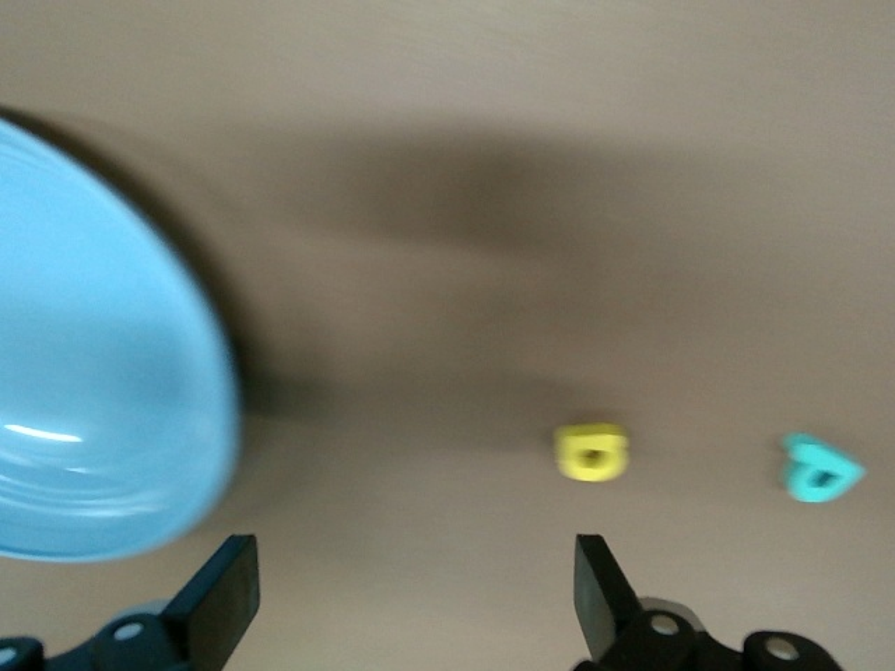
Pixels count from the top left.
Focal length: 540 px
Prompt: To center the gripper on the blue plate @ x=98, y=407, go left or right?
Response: Left.

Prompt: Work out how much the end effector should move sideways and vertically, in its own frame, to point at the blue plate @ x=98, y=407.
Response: 14.0 cm to the left, 2.9 cm up.

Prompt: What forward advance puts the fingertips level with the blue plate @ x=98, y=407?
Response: 6.6 cm.

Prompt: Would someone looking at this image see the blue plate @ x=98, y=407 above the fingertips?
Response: Yes.

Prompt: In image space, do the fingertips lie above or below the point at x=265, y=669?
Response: Above.

